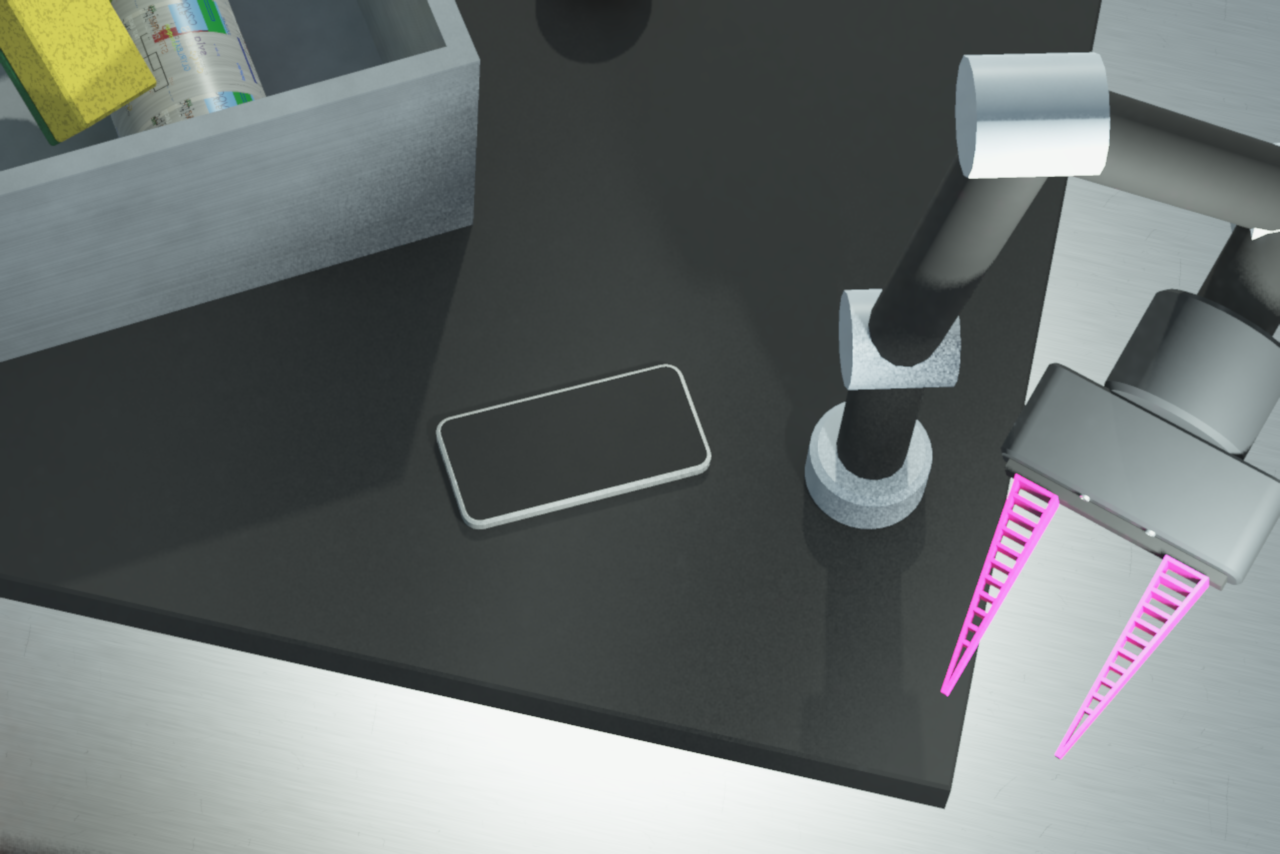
The phone at pixel column 572, row 446 closer than 3 meters to the lens? Return JSON.
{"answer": true}
Is the surface at column 798, row 837 at a shallower depth than the surface at column 444, row 227? Return JSON.
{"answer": false}
Between the surface at column 678, row 47 and the surface at column 936, row 837, which is nearer the lens? Return JSON.
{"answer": "surface at column 678, row 47"}
Please tell me the depth of the surface at column 260, row 93 as seen from the camera. [m] Return JSON.
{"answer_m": 2.13}
Camera-to-surface at column 345, row 234 range in m? Return JSON.
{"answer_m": 2.13}
Now find how far the phone at pixel column 572, row 446 is from the surface at column 444, row 227. [m] Return JSON.
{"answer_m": 0.16}
Looking at this photo, what's the depth of the surface at column 915, row 471 in m? Return JSON.
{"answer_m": 2.08}
I want to know how far the surface at column 915, row 471 is from the surface at column 260, row 93. [m] Return JSON.
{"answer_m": 0.43}
